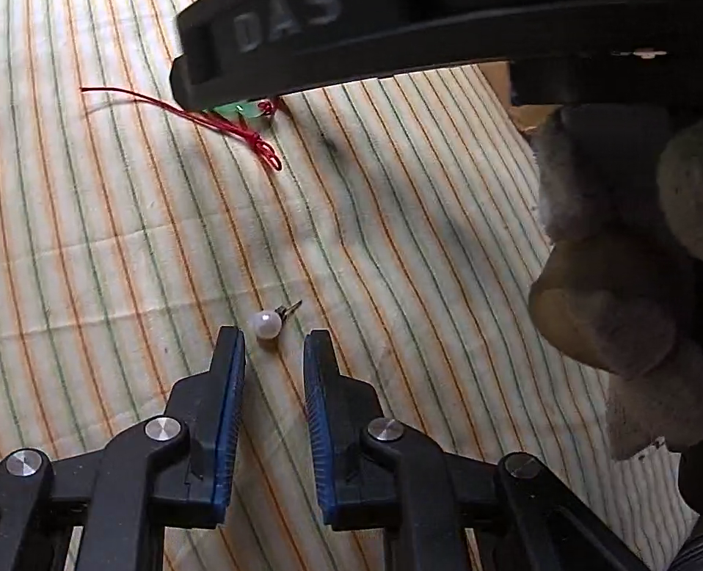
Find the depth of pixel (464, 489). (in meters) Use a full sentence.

Along the camera's viewing axis, pixel (464, 489) is 0.07 meters out.

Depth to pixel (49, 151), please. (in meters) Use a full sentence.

The distance from the camera to pixel (49, 151) is 0.12 meters.

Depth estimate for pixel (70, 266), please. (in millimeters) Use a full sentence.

Along the camera's viewing axis, pixel (70, 266) is 117 millimeters out.

